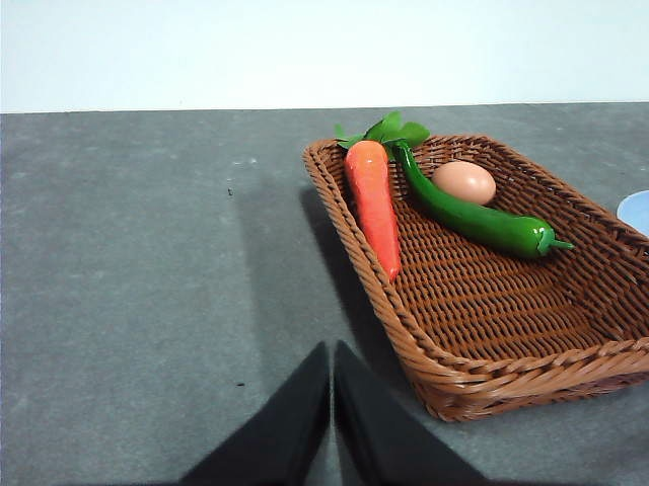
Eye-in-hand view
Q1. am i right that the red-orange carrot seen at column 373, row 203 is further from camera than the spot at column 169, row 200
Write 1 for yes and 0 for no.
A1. 0

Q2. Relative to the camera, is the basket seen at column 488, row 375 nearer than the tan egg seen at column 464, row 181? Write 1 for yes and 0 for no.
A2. 1

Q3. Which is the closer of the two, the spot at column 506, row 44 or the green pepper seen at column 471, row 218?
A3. The green pepper seen at column 471, row 218 is the nearer one.

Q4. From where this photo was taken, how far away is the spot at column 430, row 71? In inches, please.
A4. About 29.8 inches.

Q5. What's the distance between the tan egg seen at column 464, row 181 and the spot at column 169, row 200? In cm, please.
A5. I'd say 28.4 centimeters.

